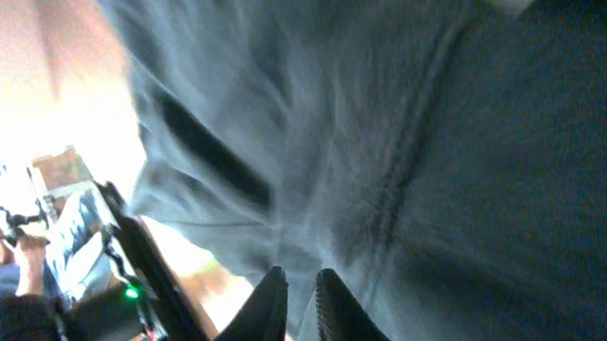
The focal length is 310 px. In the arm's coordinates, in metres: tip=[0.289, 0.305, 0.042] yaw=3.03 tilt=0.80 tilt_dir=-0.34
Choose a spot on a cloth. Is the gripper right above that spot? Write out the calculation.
Cloth: pixel (374, 132)
Going straight down, the gripper lands at: (363, 244)
Error right in the picture ~ 0.001 m
Error up in the picture ~ 0.043 m
Picture right, in the arm's axes = (cos(yaw), sin(yaw)) = (cos(3.03), sin(3.03)) = (-0.994, 0.111)
Picture up, in the arm's axes = (-sin(yaw), cos(yaw)) = (-0.111, -0.994)
Move = error right * picture right + error up * picture up = 0.001 * (-0.994, 0.111) + 0.043 * (-0.111, -0.994) = (-0.006, -0.043) m
New position = tip + move = (0.289, 0.305) + (-0.006, -0.043) = (0.283, 0.262) m
Length of the move = sqrt((-0.006)**2 + (-0.043)**2) = 0.043 m
Lined up (within 0.02 m)? 0.043 >= 0.02, so no
